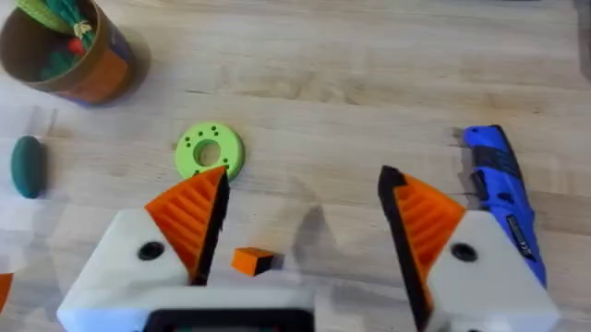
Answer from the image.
Prompt: Determine the length of the dark green vegetable at x=28, y=161. Measure in centimetres. No need to be exact. Just the number.
Response: 9

Prompt: From where this photo was taken, how far away is the dark green vegetable at x=28, y=161 in centimetres? No need to be exact. Just the number.
Response: 46

Prompt: Which one's further back, the small dark screw at x=150, y=252 or the bucket at x=95, y=82?
Response: bucket

